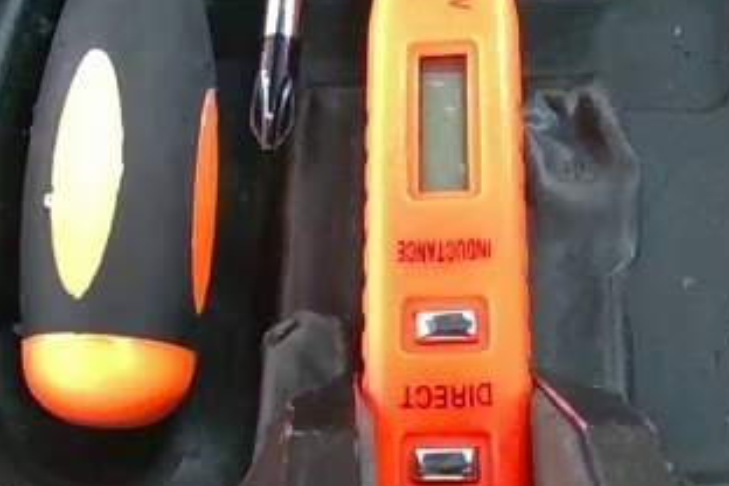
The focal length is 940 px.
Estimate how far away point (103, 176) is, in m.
0.114
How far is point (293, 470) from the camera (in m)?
0.075
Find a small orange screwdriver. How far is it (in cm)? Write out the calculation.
Pixel: (431, 185)
Edge pixels: (365, 171), (524, 171)
Span in pixels = 524 − 365 = 159 px
Actual span ≈ 1.6 cm
Distance = focal length × actual span ÷ span in pixels = 940 × 1.6 ÷ 159 = 9.5 cm
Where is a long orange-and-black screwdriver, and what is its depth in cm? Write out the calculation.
Pixel: (113, 162)
Edge pixels: (38, 108), (213, 108)
Span in pixels = 213 − 38 = 175 px
Actual span ≈ 2.2 cm
Distance = focal length × actual span ÷ span in pixels = 940 × 2.2 ÷ 175 = 11.8 cm
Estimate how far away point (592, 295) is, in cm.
11.4
